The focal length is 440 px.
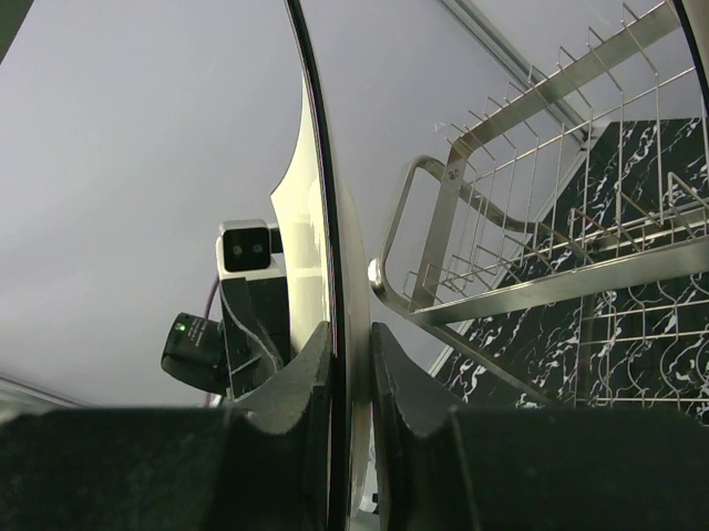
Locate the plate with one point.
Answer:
(297,199)

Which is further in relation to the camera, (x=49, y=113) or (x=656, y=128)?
(x=656, y=128)

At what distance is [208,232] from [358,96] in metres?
0.379

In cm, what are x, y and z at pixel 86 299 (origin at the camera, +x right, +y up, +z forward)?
(-49.8, -5.3, 78.7)

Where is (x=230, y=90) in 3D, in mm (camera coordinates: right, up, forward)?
(-224, 316, 756)

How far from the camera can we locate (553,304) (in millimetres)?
765

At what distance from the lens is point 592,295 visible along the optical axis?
2.319 ft

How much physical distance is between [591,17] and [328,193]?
732mm

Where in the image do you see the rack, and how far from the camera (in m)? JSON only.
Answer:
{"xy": [532, 288], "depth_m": 0.327}

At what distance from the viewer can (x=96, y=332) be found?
0.807 metres

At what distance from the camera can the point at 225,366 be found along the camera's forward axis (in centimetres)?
40.5

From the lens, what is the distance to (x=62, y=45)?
0.678m

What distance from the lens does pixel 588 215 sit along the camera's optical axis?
802mm

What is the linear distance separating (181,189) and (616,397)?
773 mm

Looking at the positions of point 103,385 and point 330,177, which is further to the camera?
point 103,385

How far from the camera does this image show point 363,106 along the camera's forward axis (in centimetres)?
81.8

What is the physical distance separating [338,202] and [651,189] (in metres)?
0.787

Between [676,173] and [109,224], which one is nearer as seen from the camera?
[676,173]

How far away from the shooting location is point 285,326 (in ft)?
1.194
